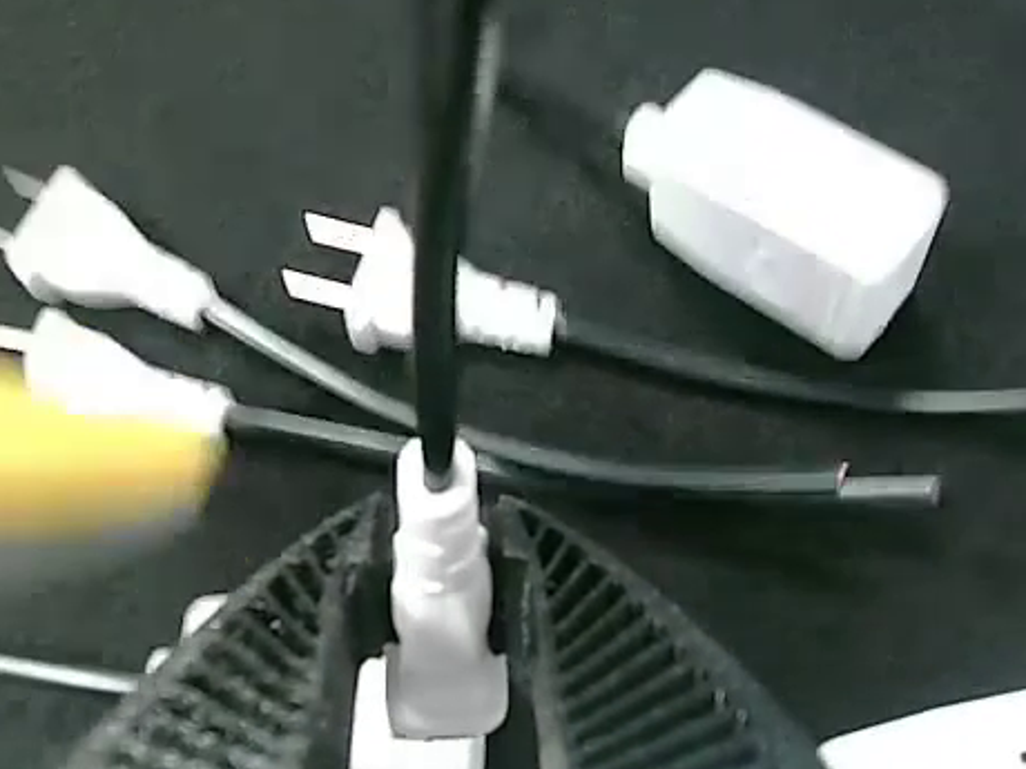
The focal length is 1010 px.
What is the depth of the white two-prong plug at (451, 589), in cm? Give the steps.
Physical size ≈ 1.2 cm
Opposite edges: (391, 589), (491, 589)
Size in the image = 491 - 391 = 100 px
Distance = focal length × physical size / size in the image = 1010 × 1.2 / 100 = 12.1 cm
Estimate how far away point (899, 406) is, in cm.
17.7
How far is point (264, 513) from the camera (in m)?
0.19
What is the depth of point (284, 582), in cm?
11.2
